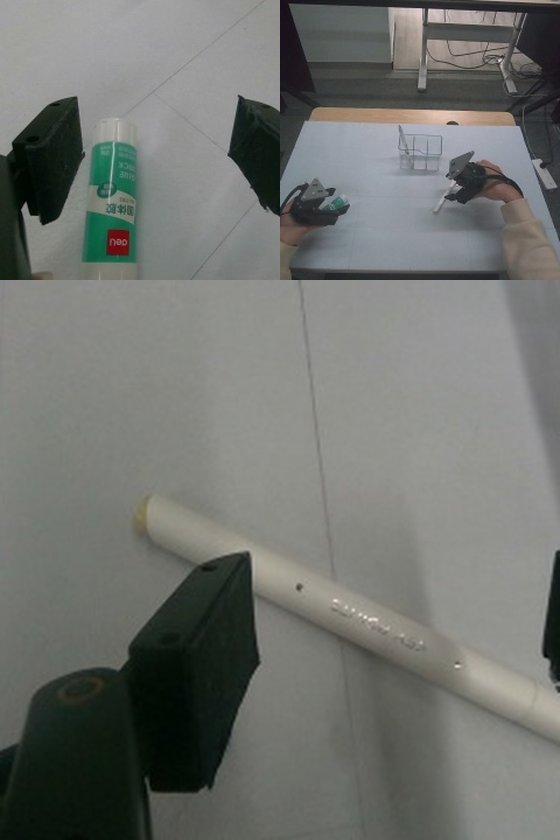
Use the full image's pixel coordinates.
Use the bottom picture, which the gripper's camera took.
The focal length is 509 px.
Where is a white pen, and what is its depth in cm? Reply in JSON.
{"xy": [365, 619], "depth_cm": 13.8}
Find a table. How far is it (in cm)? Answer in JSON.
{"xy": [38, 421], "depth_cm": 14.8}
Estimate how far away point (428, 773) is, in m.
0.142
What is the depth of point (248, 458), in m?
0.155
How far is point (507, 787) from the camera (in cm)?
14.4
